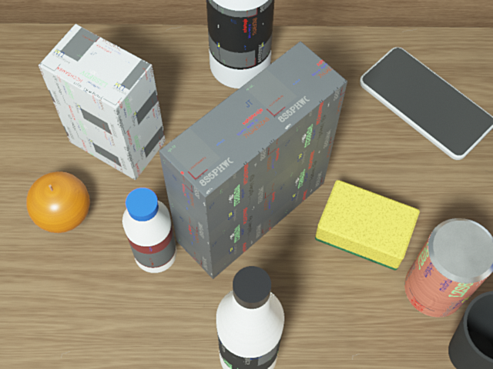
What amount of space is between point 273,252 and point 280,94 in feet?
0.74

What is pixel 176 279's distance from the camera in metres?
0.83

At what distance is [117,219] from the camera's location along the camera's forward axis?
862 millimetres

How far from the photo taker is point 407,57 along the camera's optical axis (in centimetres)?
95.2

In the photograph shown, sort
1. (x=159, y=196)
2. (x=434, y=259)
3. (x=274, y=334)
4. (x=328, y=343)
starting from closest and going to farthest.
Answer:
(x=274, y=334)
(x=434, y=259)
(x=328, y=343)
(x=159, y=196)

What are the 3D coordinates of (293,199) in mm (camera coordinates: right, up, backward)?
(52, -17, -839)

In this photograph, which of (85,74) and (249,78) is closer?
(85,74)

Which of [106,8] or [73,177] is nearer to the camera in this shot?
[73,177]

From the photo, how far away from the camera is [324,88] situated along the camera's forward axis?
27.03 inches

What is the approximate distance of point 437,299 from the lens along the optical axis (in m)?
0.76

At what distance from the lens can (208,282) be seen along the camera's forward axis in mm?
830

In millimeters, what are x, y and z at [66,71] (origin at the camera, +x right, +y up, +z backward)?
(-179, 113, -758)

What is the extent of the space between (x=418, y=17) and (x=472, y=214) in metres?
1.20

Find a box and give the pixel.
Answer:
[253,157]

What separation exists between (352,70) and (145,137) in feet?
0.93

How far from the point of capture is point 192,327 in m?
0.81

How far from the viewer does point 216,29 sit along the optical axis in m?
0.85

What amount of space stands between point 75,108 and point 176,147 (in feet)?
0.63
